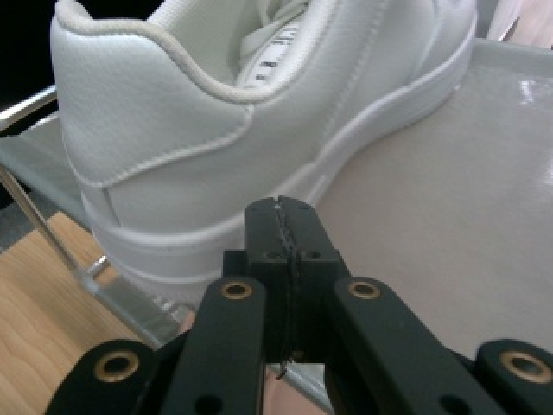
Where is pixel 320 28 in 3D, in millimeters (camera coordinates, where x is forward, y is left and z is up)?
(115, -13, 54)

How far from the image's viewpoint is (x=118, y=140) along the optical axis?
9.5cm

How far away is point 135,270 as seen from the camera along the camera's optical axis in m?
0.12

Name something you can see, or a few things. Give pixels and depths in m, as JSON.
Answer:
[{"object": "rack", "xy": [394, 206], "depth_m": 0.180}]

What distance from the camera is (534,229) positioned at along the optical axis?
169 millimetres

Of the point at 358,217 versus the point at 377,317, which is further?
the point at 358,217

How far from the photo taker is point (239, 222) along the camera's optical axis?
0.330 feet

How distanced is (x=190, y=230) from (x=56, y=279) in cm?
34.0

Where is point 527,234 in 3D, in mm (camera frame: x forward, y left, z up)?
(167, -106, -11)

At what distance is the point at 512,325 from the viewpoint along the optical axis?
134mm

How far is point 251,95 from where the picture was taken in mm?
101

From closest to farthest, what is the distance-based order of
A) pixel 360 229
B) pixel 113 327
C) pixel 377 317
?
pixel 377 317 → pixel 360 229 → pixel 113 327

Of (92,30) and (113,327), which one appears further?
(113,327)

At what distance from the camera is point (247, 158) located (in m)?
0.11

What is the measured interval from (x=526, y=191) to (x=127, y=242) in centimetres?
17.7

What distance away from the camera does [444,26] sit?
191 millimetres

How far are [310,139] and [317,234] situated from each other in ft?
0.16

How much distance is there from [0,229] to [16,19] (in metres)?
0.65
